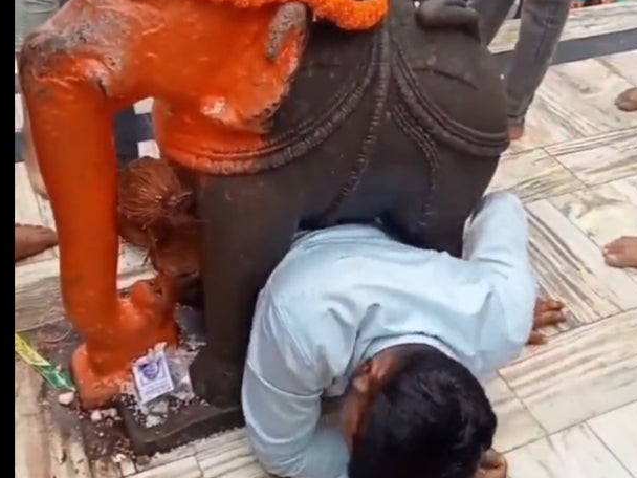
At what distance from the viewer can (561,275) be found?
187 cm

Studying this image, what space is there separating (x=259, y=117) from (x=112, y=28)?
0.69ft

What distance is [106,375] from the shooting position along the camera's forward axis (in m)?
1.48

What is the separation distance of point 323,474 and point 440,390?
355mm

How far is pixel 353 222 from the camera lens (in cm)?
141

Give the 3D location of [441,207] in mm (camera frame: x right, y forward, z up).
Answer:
(187, 1410, 49)

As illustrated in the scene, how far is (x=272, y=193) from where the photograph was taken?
125 centimetres

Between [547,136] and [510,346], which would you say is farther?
[547,136]

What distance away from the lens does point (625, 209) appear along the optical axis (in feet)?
6.74

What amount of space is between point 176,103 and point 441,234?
19.0 inches

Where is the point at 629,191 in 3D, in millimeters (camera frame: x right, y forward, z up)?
(708, 2118, 109)

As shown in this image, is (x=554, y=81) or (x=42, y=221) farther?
(x=554, y=81)

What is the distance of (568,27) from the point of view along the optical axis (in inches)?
111

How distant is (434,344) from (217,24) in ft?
1.63

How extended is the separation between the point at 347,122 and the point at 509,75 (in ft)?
3.68

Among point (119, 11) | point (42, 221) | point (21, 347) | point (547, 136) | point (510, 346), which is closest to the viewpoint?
point (119, 11)

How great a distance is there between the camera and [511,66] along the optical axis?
226cm

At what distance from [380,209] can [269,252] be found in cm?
20

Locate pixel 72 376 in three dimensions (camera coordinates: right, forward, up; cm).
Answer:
(-41, 153, -23)

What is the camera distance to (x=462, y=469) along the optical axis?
1.14 meters

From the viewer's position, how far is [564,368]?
164 cm

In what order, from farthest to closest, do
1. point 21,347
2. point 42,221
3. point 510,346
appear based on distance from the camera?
point 42,221, point 21,347, point 510,346

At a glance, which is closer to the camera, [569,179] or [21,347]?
[21,347]
